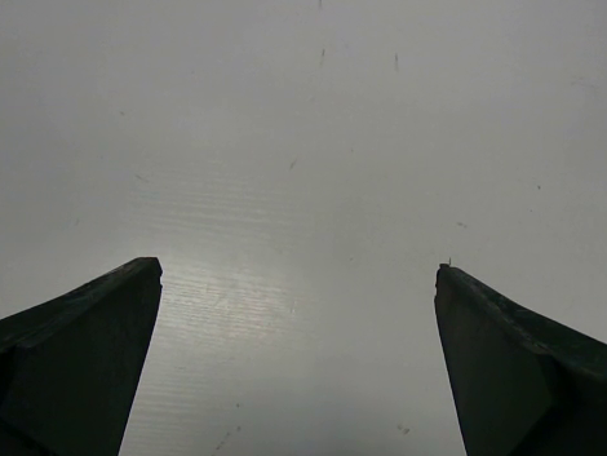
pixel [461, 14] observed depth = 44.9cm
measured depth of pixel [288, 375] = 36.3cm
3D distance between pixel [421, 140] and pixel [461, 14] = 13.2cm
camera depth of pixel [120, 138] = 39.5cm
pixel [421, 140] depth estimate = 41.6cm
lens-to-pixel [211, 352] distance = 36.3cm
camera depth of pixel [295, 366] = 36.5cm
